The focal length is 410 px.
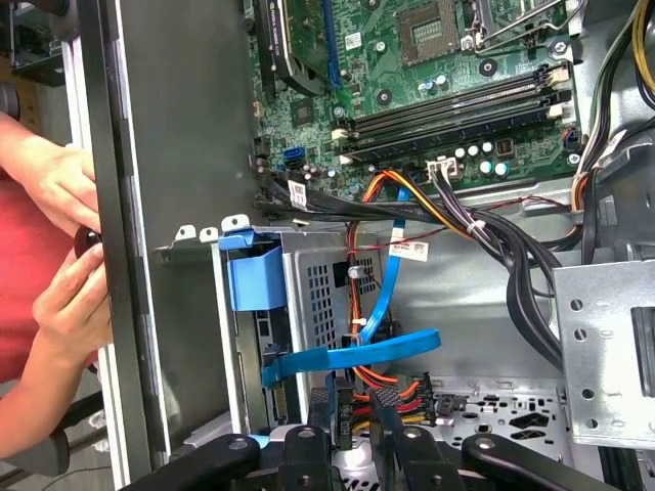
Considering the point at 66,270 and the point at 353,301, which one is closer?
the point at 353,301

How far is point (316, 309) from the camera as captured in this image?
0.744 feet

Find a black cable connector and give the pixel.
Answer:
(348,404)

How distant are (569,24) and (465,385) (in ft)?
0.852

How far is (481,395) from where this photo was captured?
0.968 ft

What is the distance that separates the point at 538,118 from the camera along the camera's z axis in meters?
0.252

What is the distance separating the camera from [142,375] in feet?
0.719

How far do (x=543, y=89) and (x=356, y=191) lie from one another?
142 mm

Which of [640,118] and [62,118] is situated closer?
[640,118]

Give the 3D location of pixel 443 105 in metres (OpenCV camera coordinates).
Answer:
(0.084, -0.102, 0.287)

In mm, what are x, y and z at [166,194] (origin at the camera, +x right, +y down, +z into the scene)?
(-97, -34, 246)

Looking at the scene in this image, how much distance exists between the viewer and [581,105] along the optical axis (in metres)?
0.258

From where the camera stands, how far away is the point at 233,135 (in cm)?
33.4

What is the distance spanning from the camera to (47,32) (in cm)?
177.9

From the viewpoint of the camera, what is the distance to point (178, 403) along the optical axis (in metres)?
0.234

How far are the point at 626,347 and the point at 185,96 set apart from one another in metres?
0.281

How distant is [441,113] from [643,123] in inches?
4.80

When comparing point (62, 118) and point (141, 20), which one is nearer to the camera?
point (141, 20)
